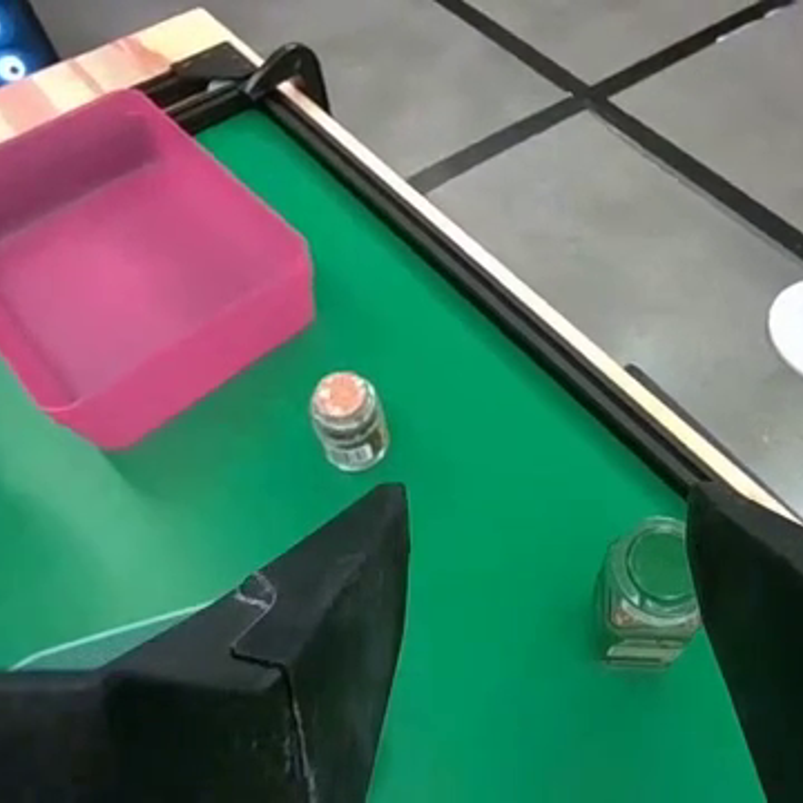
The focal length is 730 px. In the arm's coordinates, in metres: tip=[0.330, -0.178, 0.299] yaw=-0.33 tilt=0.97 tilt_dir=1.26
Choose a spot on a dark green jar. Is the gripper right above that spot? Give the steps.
Dark green jar: pixel (645, 592)
Spot straight below the gripper: (533, 790)
Error right in the image: about 0.047 m
Error up in the image: about 0.063 m
Image right, in the arm's axes = (cos(yaw), sin(yaw)) = (cos(-0.33), sin(-0.33)) = (0.946, -0.324)
Image up, in the arm's axes = (-sin(yaw), cos(yaw)) = (0.324, 0.946)
Move = error right * image right + error up * image up = 0.047 * (0.946, -0.324) + 0.063 * (0.324, 0.946) = (0.065, 0.044) m
Target = tip + move = (0.330, -0.178) + (0.065, 0.044) = (0.395, -0.134) m
Distance to move = sqrt(0.065^2 + 0.044^2) = 0.078 m
Lined up (within 0.02 m)? 0.078 >= 0.02, so no
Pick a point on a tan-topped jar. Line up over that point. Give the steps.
Tan-topped jar: pixel (346, 418)
Spot straight below the gripper: (533, 790)
Error right in the image: about -0.102 m
Error up in the image: about 0.182 m
Image right, in the arm's axes = (cos(yaw), sin(yaw)) = (cos(-0.33), sin(-0.33)) = (0.946, -0.324)
Image up, in the arm's axes = (-sin(yaw), cos(yaw)) = (0.324, 0.946)
Move = error right * image right + error up * image up = -0.102 * (0.946, -0.324) + 0.182 * (0.324, 0.946) = (-0.038, 0.205) m
Target = tip + move = (0.330, -0.178) + (-0.038, 0.205) = (0.292, 0.027) m
Distance to move = sqrt((-0.038)^2 + 0.205^2) = 0.208 m
Lined up already (within 0.02 m)? 0.208 >= 0.02, so no
